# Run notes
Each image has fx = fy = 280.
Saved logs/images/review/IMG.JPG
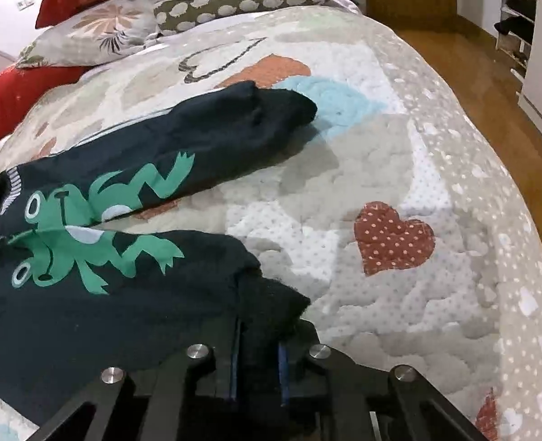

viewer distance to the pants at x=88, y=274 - 5.9 inches
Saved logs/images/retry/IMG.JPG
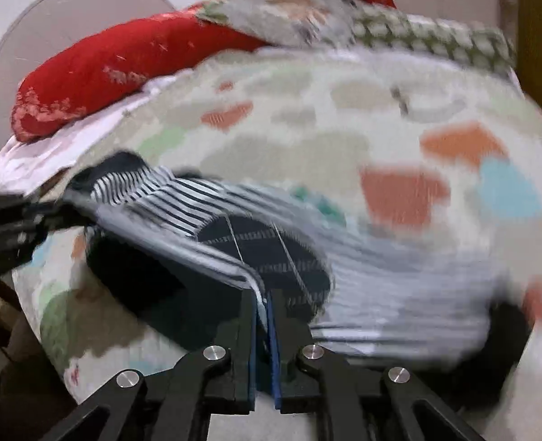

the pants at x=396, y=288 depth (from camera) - 6.5 inches
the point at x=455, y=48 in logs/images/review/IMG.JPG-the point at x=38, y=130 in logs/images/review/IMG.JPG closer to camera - the point at x=38, y=130 in logs/images/review/IMG.JPG
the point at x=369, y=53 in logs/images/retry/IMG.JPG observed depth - 21.0 inches
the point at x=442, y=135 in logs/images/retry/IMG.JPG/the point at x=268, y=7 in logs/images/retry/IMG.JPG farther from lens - the point at x=268, y=7 in logs/images/retry/IMG.JPG
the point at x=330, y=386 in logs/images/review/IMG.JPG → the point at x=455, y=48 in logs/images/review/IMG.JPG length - 92.4 inches
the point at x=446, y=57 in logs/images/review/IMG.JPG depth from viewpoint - 53.0 inches
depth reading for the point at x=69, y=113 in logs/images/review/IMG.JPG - 14.2 inches
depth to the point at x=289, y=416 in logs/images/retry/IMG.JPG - 5.2 inches
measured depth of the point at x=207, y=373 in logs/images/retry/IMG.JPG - 2.7 inches
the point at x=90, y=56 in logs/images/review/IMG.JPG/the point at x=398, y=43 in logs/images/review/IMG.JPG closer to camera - the point at x=398, y=43 in logs/images/review/IMG.JPG
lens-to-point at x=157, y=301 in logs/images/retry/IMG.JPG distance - 7.7 inches
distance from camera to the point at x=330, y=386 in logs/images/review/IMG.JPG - 2.5 inches
